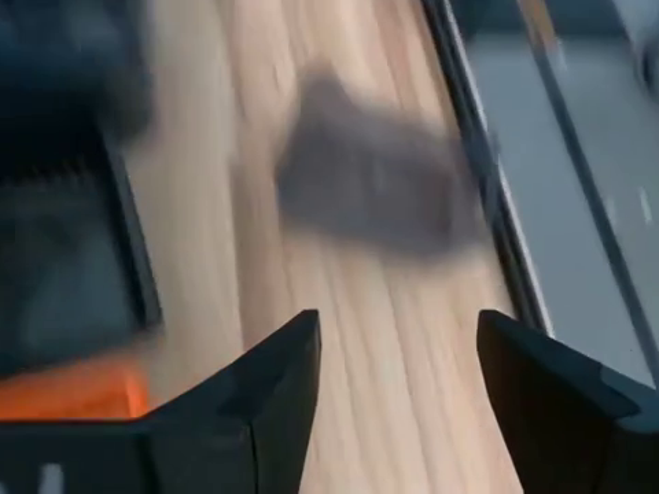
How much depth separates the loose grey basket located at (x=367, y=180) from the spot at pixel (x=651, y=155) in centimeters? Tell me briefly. Something like 126.6cm.
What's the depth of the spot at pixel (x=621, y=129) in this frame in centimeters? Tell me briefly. Approximately 175.3cm.
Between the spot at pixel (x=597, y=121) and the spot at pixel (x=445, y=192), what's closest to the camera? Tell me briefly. The spot at pixel (x=445, y=192) is the nearer one.
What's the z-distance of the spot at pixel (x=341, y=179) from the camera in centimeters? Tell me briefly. The depth is 46.7cm.
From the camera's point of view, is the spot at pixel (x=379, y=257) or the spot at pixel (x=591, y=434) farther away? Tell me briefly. The spot at pixel (x=379, y=257) lies farther out.
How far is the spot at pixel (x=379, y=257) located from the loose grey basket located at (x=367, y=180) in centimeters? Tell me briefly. Roughly 8.4cm in a straight line.
